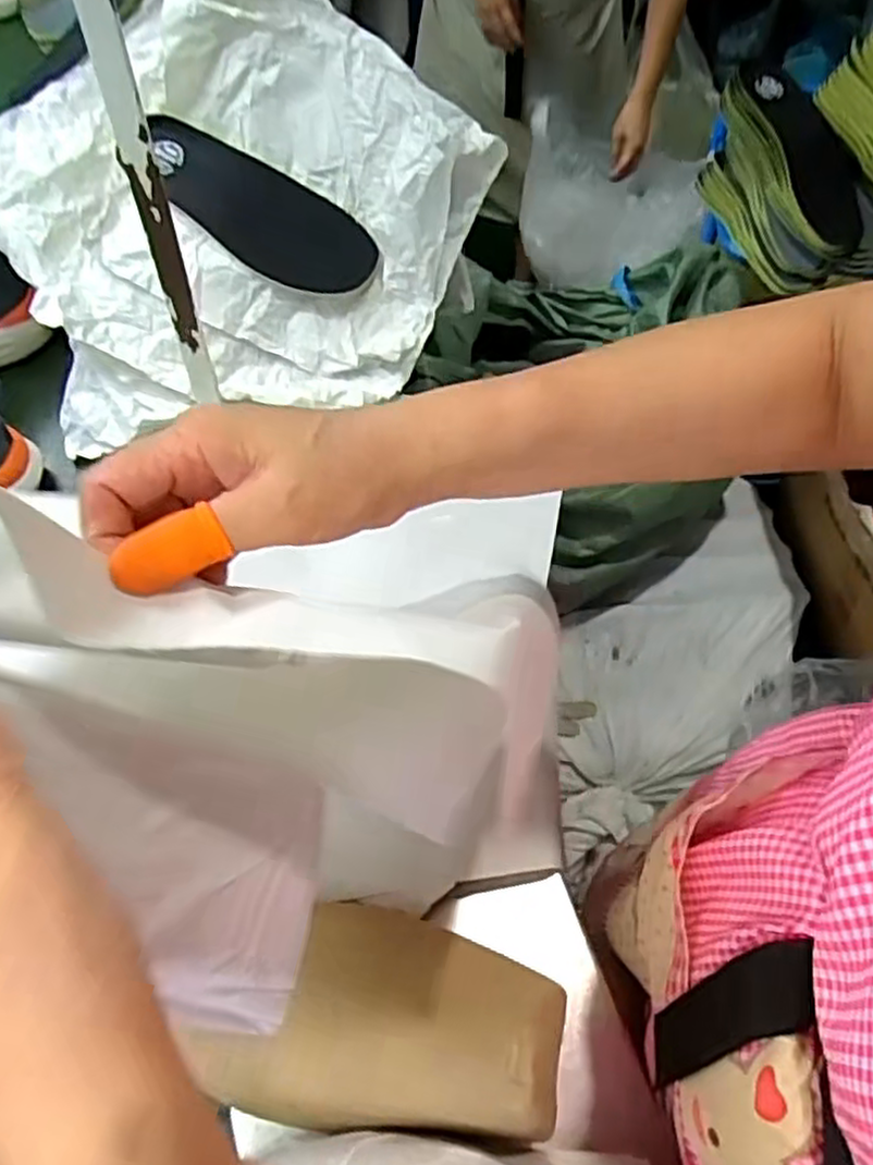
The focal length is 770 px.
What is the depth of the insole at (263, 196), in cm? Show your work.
Edges: (150, 136), (378, 267)
Real size ~ 25.4 cm
Apparent size = sqrt((378 - 150)**2 + (267 - 136)**2) = 263 px
Depth = focal length * real size / apparent size = 770 * 25.4 / 263 = 74.4 cm
